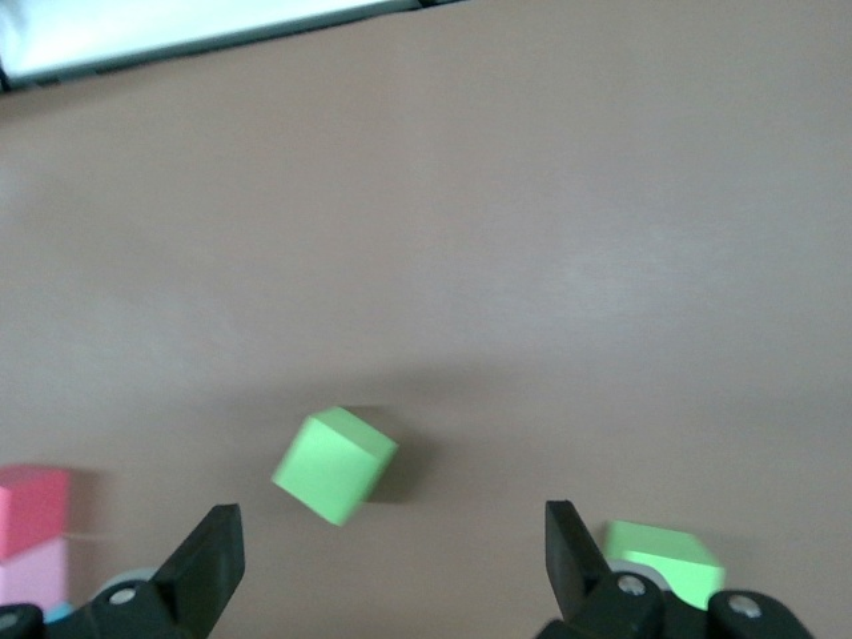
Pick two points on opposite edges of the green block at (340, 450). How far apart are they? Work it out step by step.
Real size ≈ 7.7 cm
Opposite edges: (308, 504), (360, 420)
Size in pixels = √((360 − 308)² + (504 − 420)²) = 99 px
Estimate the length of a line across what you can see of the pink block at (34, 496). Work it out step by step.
Real size ≈ 6.8 cm
Opposite edges: (34, 466), (34, 545)
Size in pixels = 545 − 466 = 79 px
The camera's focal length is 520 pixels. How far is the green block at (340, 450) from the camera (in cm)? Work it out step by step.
Distance = focal length × real size ÷ size in pixels = 520 × 7.7 ÷ 99 = 40.4 cm
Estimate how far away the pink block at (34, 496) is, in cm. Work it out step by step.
Distance = focal length × real size ÷ size in pixels = 520 × 6.8 ÷ 79 = 44.8 cm
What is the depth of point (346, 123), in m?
0.443
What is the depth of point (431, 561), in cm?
42.9
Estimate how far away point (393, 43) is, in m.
0.438
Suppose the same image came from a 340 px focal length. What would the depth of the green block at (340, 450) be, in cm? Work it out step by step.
Distance = focal length × real size ÷ size in pixels = 340 × 7.7 ÷ 99 = 26.4 cm
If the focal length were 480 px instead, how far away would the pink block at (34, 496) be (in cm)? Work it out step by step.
Distance = focal length × real size ÷ size in pixels = 480 × 6.8 ÷ 79 = 41.3 cm
